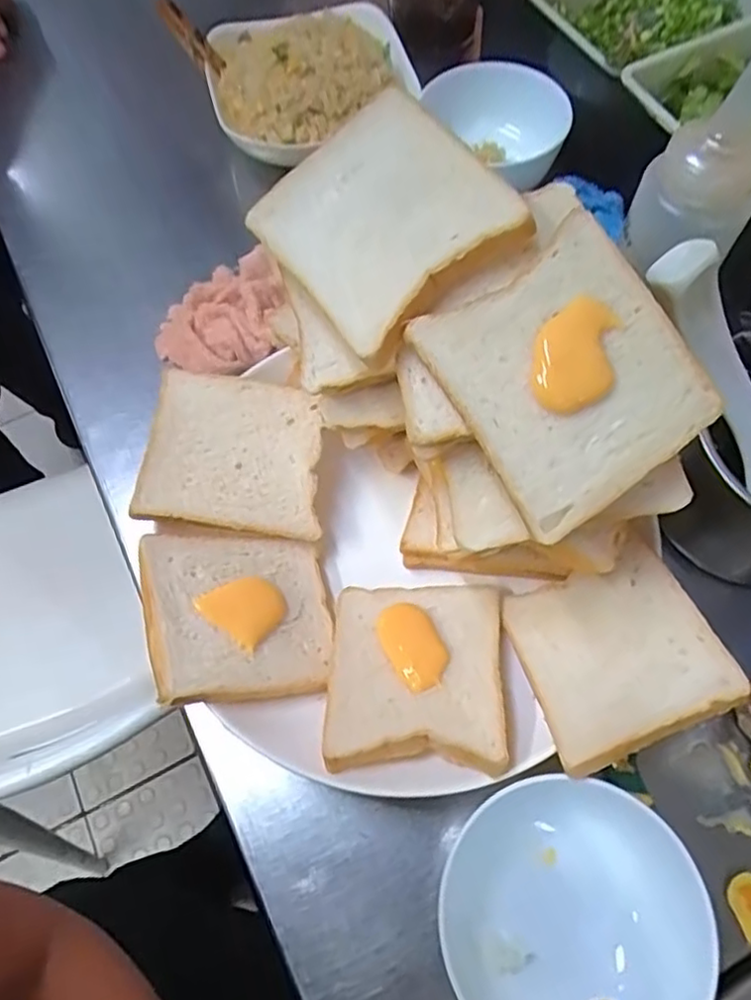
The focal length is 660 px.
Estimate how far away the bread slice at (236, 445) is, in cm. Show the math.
Edge pixels: (130, 502), (320, 528)
True span: about 10.2 cm
Apparent span = sqrt((320 - 130)^2 + (528 - 502)^2) = 192 px
Depth = focal length * true span / apparent span = 660 * 10.2 / 192 = 35.1 cm
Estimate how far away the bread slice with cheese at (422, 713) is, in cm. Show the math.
Edge pixels: (485, 586), (485, 773)
True span: about 9.2 cm
Apparent span = 773 - 586 = 187 px
Depth = focal length * true span / apparent span = 660 * 9.2 / 187 = 32.5 cm
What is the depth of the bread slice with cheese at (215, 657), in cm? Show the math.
Edge pixels: (144, 620), (332, 621)
True span: about 9.3 cm
Apparent span = sqrt((332 - 144)^2 + (621 - 620)^2) = 188 px
Depth = focal length * true span / apparent span = 660 * 9.3 / 188 = 32.6 cm
